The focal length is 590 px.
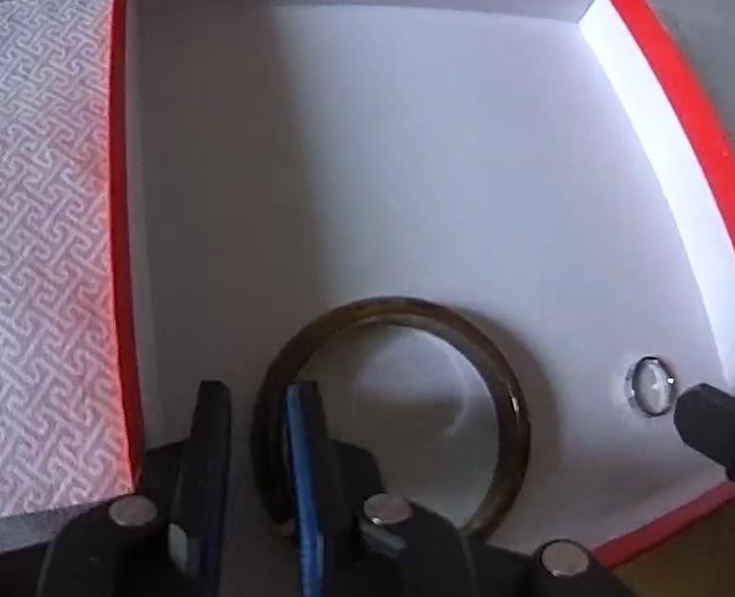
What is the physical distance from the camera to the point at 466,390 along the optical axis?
164mm

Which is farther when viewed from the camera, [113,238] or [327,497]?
[113,238]

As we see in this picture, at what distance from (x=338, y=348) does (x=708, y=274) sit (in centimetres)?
14.7

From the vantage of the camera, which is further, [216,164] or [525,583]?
[216,164]

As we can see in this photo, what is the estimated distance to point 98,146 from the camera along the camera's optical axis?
160mm

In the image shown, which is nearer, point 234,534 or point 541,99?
point 234,534

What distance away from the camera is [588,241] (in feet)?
0.644

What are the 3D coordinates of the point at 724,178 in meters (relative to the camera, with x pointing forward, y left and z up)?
(0.184, -0.134, 0.040)

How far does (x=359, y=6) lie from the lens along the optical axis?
206mm

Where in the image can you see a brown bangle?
[495,367]

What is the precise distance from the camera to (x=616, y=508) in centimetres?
16.4

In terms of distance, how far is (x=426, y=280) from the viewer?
0.173 m

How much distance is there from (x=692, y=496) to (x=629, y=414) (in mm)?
41

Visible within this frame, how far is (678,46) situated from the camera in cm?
27.1

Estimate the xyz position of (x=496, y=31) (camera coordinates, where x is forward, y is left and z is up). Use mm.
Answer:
(225, -59, 110)

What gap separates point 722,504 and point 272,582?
122mm

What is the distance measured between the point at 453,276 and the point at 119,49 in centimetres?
11.6

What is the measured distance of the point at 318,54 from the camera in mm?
194

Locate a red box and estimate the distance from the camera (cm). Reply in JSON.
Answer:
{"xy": [695, 110], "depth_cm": 19.0}
